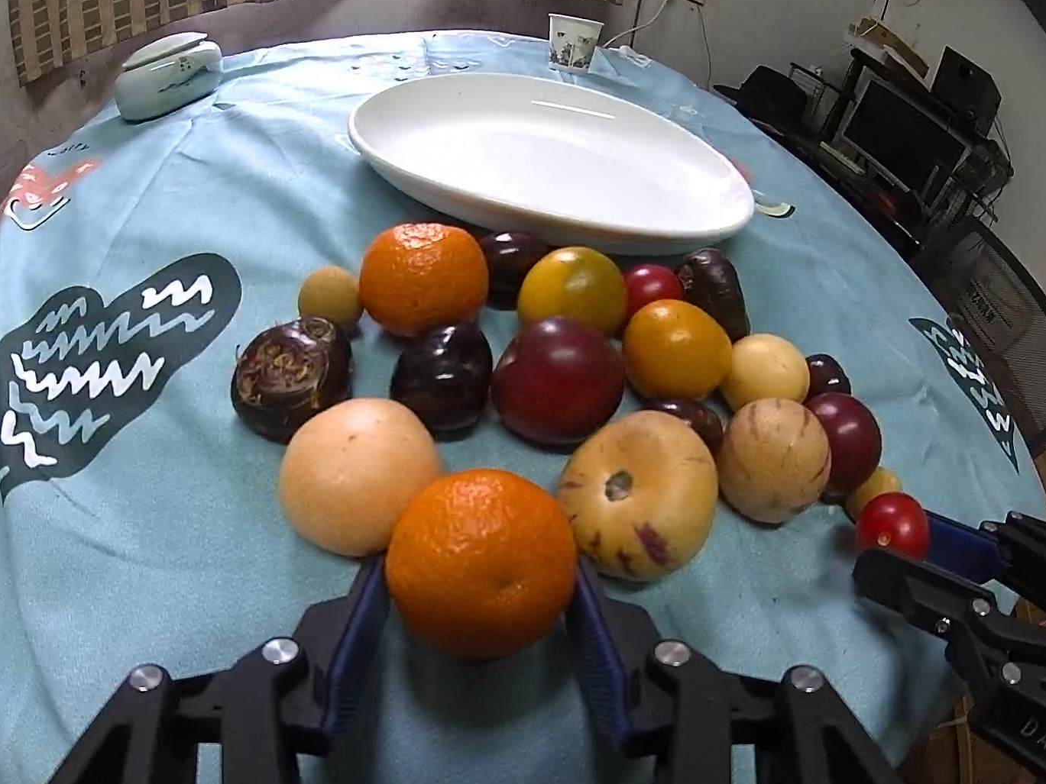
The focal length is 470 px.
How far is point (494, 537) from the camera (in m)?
0.09
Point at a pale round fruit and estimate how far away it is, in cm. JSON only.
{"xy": [362, 459], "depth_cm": 11.5}
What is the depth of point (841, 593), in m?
0.13
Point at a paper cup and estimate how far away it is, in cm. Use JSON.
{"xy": [571, 46], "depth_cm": 43.0}
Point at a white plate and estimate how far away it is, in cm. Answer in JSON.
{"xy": [558, 162], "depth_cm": 26.6}
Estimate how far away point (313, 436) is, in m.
0.12
